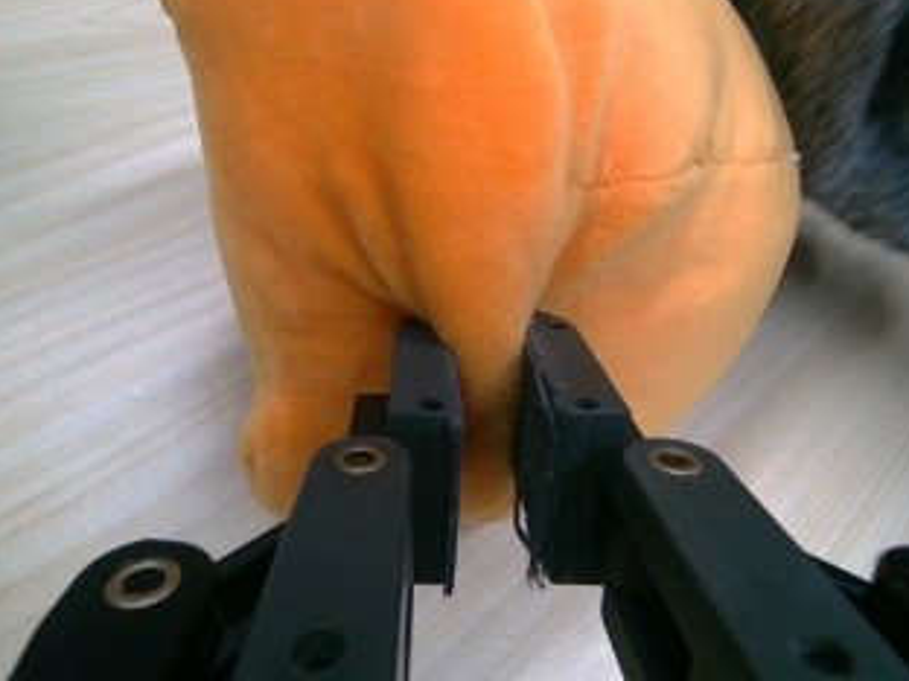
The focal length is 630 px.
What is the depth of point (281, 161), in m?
0.088
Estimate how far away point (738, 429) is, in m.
0.192
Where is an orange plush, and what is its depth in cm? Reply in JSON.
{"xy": [493, 202], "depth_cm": 8.4}
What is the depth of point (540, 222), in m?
0.087
